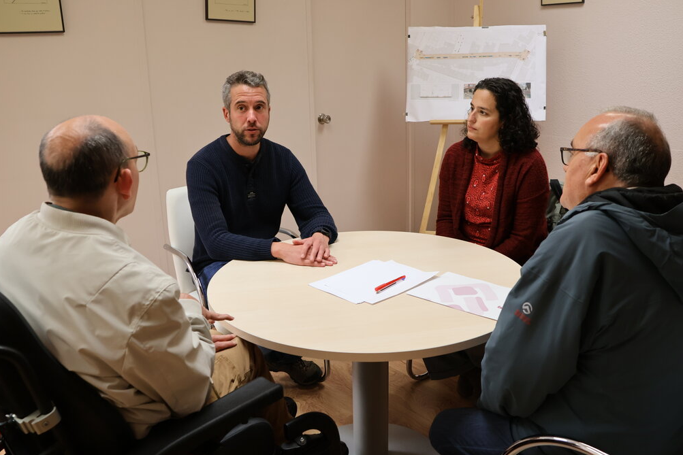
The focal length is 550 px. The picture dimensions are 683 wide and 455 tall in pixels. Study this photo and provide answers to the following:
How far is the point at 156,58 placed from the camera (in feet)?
10.3

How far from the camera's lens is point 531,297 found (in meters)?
1.19

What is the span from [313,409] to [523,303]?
1.40 m

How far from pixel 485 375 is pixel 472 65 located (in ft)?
8.38

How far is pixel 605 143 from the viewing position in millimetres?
1266

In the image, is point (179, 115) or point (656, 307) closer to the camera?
point (656, 307)

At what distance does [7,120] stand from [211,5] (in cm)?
128

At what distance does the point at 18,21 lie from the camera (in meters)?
2.78

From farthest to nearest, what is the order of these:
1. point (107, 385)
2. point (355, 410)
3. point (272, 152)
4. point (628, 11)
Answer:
point (628, 11) > point (272, 152) > point (355, 410) > point (107, 385)

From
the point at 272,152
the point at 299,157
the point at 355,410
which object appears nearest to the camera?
the point at 355,410

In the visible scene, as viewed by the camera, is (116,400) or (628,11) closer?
(116,400)

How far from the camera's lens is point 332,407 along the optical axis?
2386 millimetres

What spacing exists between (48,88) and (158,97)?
0.56m

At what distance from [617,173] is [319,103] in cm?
276

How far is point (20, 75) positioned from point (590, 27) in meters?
3.26

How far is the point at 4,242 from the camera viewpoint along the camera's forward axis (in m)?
1.15

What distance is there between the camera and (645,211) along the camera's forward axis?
45.4 inches

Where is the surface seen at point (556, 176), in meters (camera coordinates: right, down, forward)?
(1.47, -0.35, 3.77)

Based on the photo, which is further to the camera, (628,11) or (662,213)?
(628,11)

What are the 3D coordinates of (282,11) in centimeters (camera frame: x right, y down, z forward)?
(-38, -137, 351)

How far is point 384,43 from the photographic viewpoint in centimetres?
400

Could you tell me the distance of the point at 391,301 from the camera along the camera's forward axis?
1.65m

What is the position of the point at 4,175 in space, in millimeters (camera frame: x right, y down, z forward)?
(-1757, -270, 2888)
